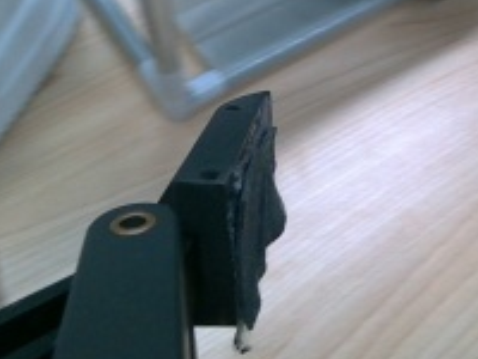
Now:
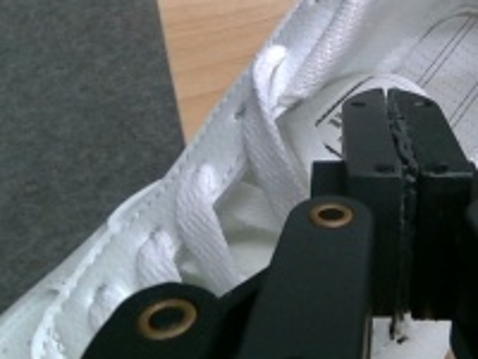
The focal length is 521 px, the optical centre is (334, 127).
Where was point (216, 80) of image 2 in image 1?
out of view
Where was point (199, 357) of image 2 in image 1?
on the gripper
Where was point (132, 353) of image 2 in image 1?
on the gripper
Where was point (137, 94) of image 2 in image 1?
out of view
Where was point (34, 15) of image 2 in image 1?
out of view
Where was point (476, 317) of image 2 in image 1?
on the gripper
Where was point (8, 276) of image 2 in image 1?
out of view
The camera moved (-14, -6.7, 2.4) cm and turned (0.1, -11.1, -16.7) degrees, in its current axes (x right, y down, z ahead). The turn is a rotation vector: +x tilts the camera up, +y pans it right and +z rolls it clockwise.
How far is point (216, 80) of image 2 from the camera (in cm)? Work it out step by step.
In image 1: out of view, so can't triangulate
Estimated depth ≈ 21.4 cm
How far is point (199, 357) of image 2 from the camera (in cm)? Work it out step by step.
In image 1: it moves with the camera, so can't triangulate
Estimated depth ≈ 5.2 cm
